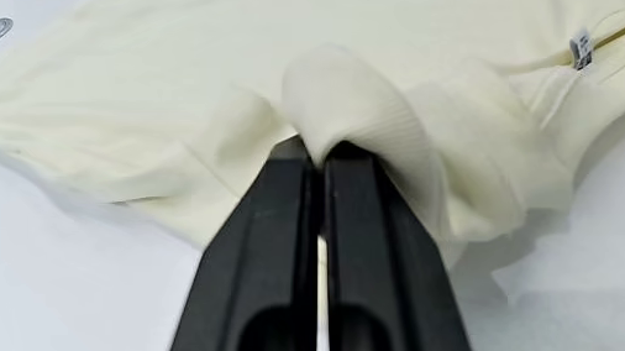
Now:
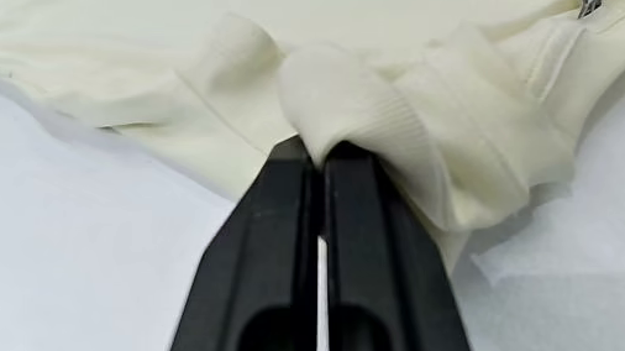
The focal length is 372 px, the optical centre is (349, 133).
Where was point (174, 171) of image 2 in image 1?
[182, 246]
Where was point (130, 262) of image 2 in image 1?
[143, 345]
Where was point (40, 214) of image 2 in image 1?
[52, 296]
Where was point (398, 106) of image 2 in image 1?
moved
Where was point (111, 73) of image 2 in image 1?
[116, 144]
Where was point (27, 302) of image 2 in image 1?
out of view
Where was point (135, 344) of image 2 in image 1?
out of view
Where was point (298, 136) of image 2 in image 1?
on the gripper
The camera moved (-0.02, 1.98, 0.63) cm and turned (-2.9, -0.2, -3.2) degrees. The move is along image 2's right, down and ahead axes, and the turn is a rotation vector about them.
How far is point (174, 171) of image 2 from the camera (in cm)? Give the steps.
Match in image 1: (182, 246)
Lens distortion: small
Corrected for the turn = (182, 246) rotated by (2.9, 0.2, 3.2) degrees = (180, 216)
Shift in y = 216 - 171 = 45 px
Pixels from centre = 216 - 133 = 83 px
Depth = (focal length · move down - pixels from centre · move ahead) / shift = (372 · 1.98 - 83 · 0.63) / 45 = (736.56 - 52.29) / 45 = 684.27 / 45 = 15.2 cm
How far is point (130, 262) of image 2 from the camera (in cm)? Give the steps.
Match in image 1: (143, 345)
Lens distortion: small
Corrected for the turn = (143, 345) rotated by (2.9, 0.2, 3.2) degrees = (139, 309)
Shift in y = 309 - 262 = 47 px
Pixels from centre = 309 - 133 = 176 px
Depth = (focal length · move down - pixels from centre · move ahead) / shift = (372 · 1.98 - 176 · 0.63) / 47 = (736.56 - 110.88) / 47 = 625.68 / 47 = 13.3 cm
